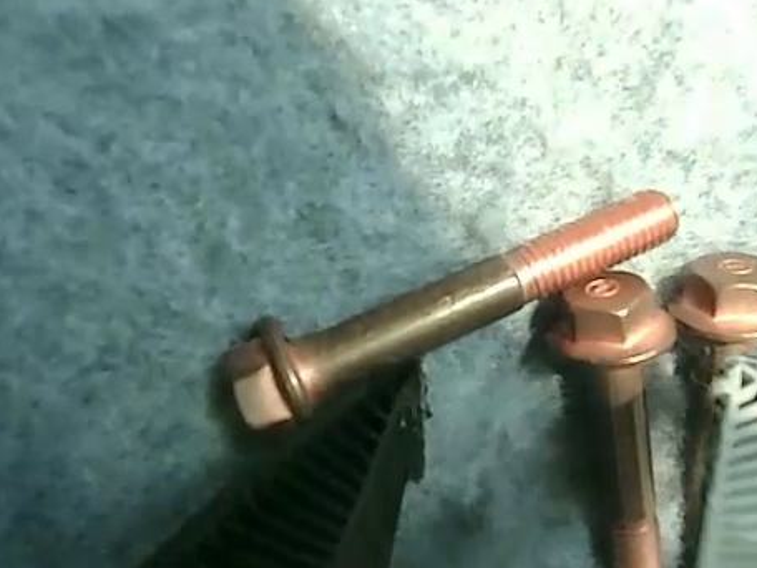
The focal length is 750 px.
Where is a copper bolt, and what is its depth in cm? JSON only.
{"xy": [283, 376], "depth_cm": 10.5}
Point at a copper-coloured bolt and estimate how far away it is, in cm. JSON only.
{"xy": [732, 304], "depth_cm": 12.0}
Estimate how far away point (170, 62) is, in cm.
10.2
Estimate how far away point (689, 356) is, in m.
0.137
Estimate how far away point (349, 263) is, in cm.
11.7
